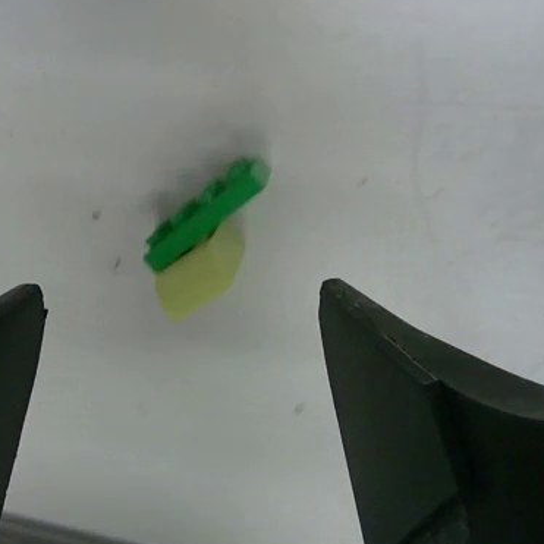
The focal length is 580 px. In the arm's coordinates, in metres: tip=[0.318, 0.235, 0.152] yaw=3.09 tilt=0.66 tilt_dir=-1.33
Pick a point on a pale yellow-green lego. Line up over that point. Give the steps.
Pale yellow-green lego: pixel (203, 273)
Spot straight below the gripper: (240, 208)
Gap right in the image ≈ -0.015 m
Gap up in the image ≈ -0.026 m
Image right, in the arm's axes = (cos(yaw), sin(yaw)) = (cos(3.09), sin(3.09)) = (-0.999, 0.052)
Image up, in the arm's axes = (-sin(yaw), cos(yaw)) = (-0.052, -0.999)
Move = gap right × image right + gap up × image up = -0.015 × (-0.999, 0.052) + (-0.026) × (-0.052, -0.999) = (0.016, 0.025) m
Goal = tip + move = (0.318, 0.235) + (0.016, 0.025) = (0.334, 0.260) m
Distance to move = √(0.016² + 0.025²) = 0.030 m
Lined up already (within 0.02 m)? 0.030 ≥ 0.02, so no
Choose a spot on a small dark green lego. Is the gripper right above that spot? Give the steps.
Small dark green lego: pixel (245, 181)
Spot straight below the gripper: (240, 208)
Gap right in the image ≈ 0.002 m
Gap up in the image ≈ 0.011 m
Image right, in the arm's axes = (cos(yaw), sin(yaw)) = (cos(3.09), sin(3.09)) = (-0.999, 0.052)
Image up, in the arm's axes = (-sin(yaw), cos(yaw)) = (-0.052, -0.999)
Move = gap right × image right + gap up × image up = 0.002 × (-0.999, 0.052) + 0.011 × (-0.052, -0.999) = (-0.003, -0.011) m
Goal = tip + move = (0.318, 0.235) + (-0.003, -0.011) = (0.315, 0.224) m
Distance to move = √((-0.003)² + (-0.011)²) = 0.011 m
Lined up (within 0.02 m)? 0.011 < 0.02, so yes
